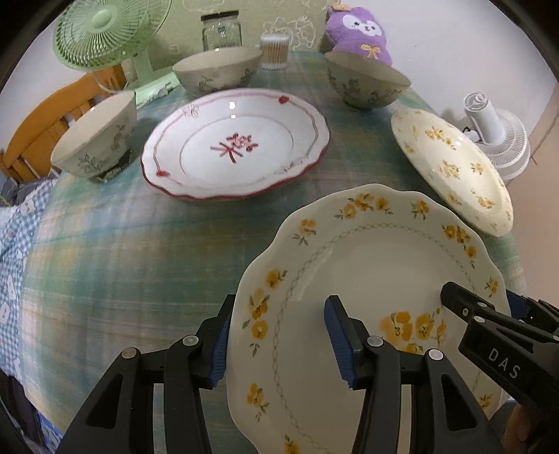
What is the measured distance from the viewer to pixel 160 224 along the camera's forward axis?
16.1 centimetres

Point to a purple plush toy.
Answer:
[357,31]

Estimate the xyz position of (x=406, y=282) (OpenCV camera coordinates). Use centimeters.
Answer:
(8.9, 2.8, 13.4)

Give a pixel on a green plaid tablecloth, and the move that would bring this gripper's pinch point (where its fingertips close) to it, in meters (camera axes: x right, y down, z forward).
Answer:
(115, 251), offset (-0.146, -0.027, 0.018)

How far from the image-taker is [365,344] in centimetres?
7.4

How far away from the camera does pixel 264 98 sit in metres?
0.206

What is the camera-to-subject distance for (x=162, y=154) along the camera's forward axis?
0.549 ft

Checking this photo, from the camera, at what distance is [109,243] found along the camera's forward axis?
0.497 ft

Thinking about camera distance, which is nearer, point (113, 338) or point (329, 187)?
point (113, 338)

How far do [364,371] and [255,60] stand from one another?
30.4 cm

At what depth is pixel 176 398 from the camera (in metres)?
0.046

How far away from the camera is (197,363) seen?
0.067 meters

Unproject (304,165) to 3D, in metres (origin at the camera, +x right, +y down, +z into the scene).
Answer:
(0.017, -0.057, 0.148)

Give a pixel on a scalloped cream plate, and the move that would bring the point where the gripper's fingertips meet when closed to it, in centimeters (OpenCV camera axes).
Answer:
(370, 279), offset (5.9, -1.1, 0.3)

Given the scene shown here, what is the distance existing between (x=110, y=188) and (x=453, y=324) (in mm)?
354

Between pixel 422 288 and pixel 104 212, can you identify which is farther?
pixel 104 212

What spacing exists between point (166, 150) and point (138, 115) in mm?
189

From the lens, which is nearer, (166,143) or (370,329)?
(370,329)

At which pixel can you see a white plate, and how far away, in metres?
(236,147), 0.194 metres

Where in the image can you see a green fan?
(111,33)

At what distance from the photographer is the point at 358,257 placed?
136mm

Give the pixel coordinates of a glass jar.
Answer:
(221, 29)

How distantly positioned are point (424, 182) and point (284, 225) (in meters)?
0.182
